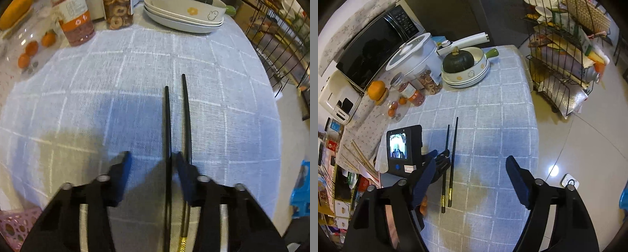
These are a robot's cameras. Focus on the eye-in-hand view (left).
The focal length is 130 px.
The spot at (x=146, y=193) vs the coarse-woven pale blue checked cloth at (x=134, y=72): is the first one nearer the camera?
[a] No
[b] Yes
b
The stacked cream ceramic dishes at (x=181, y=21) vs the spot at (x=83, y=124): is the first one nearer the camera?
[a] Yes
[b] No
b
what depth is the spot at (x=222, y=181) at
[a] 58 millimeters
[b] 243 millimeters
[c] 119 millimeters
c
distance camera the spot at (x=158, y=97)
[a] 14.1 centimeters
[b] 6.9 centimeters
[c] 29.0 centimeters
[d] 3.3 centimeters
a
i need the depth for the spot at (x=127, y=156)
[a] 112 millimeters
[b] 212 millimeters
a
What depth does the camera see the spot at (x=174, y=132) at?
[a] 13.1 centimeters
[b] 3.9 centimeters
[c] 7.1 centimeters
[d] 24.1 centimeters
a
